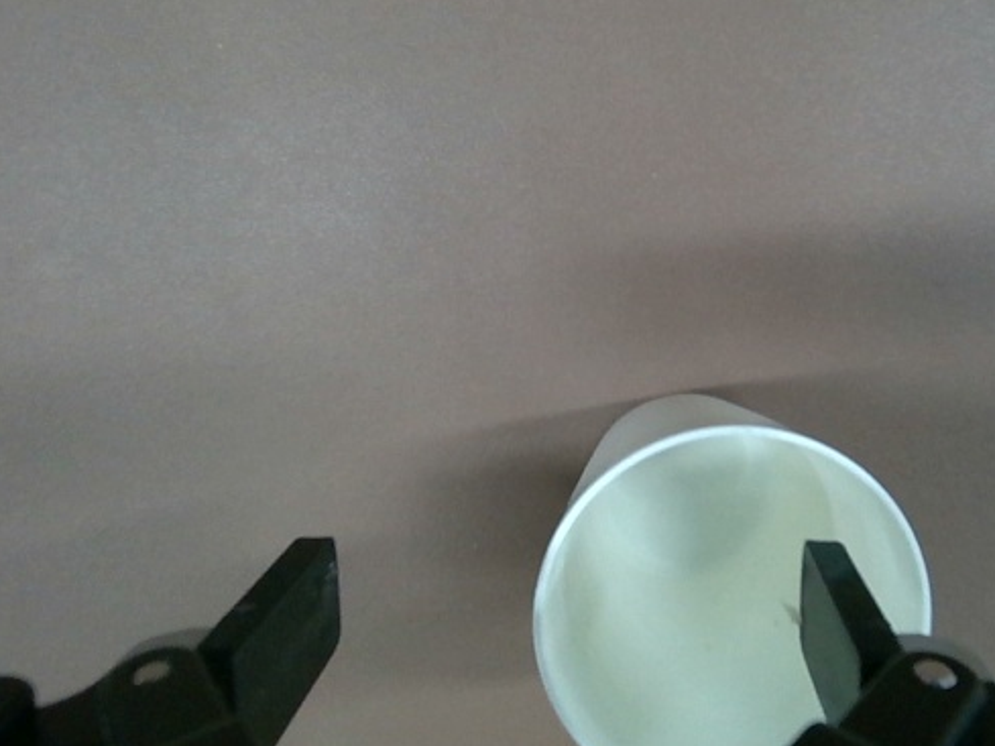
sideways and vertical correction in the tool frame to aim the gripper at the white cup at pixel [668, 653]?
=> 2.3 cm to the right; 3.5 cm down
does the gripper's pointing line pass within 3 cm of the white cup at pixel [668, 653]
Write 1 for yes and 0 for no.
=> 0
